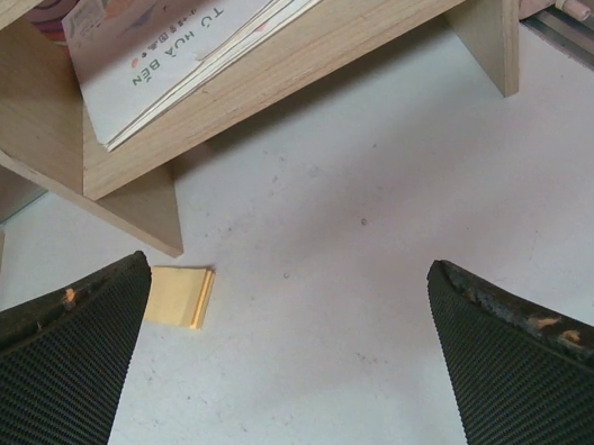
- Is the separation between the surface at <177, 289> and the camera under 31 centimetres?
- no
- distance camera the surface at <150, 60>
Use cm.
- about 32.4 centimetres
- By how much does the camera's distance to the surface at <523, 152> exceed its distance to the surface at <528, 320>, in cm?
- about 23.8 centimetres
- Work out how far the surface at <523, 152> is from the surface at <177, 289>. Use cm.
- about 30.7 centimetres
